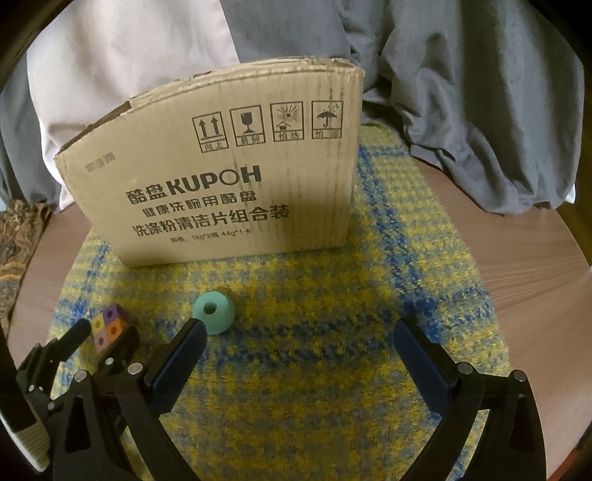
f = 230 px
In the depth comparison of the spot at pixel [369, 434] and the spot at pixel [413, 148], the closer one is the spot at pixel [369, 434].
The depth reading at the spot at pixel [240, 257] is twenty-one centimetres.
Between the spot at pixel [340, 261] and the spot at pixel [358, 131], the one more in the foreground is the spot at pixel [358, 131].
